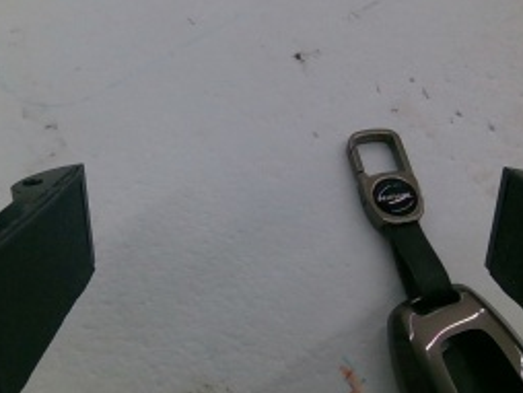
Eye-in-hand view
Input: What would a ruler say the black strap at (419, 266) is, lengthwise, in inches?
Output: Approximately 1 in
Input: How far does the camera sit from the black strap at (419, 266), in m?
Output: Approximately 0.14 m
